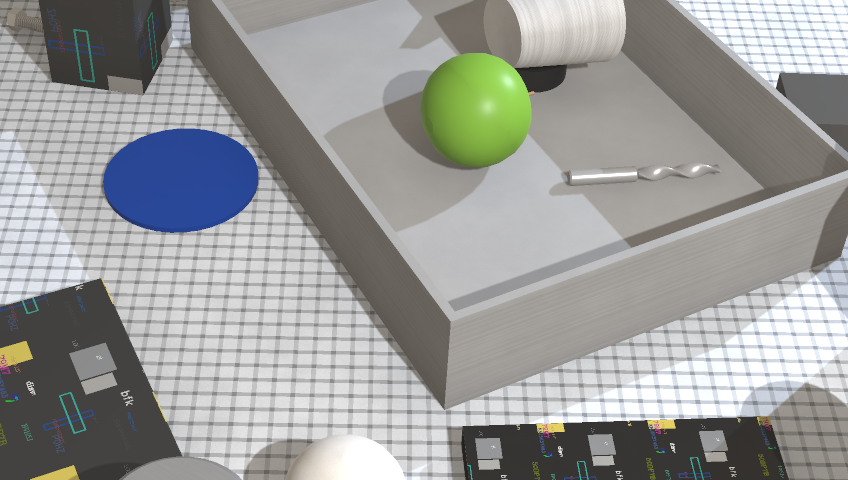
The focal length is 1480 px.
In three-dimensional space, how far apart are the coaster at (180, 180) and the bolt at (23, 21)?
Roughly 22.1 centimetres
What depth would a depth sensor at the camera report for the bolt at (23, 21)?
Roughly 112.1 centimetres
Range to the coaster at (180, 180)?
Roughly 100.4 centimetres
